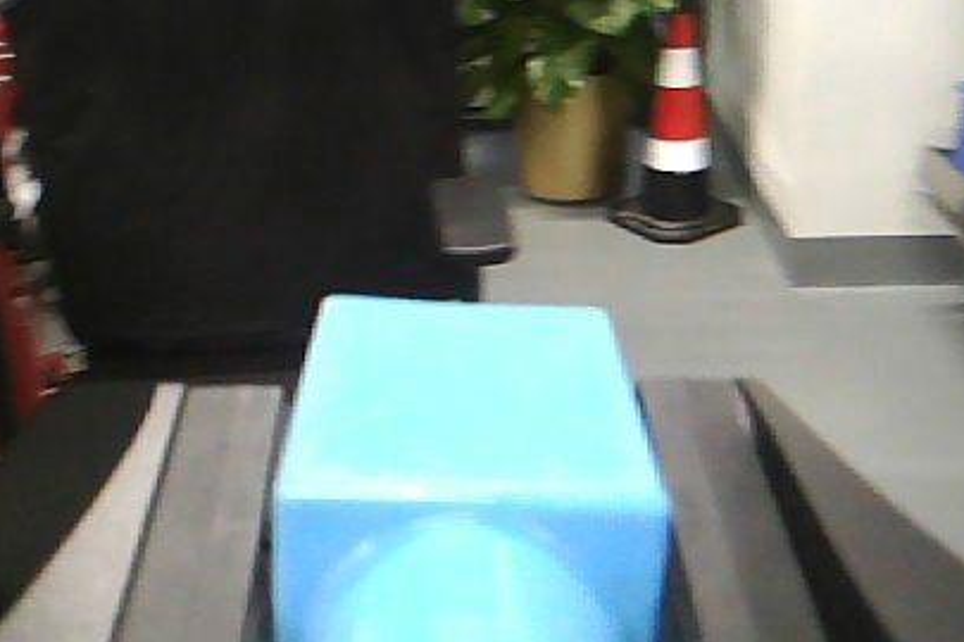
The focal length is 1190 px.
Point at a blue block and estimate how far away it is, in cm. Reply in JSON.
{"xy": [470, 495], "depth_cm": 8.7}
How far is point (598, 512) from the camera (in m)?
0.088
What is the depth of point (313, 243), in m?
1.404
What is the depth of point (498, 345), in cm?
10.8
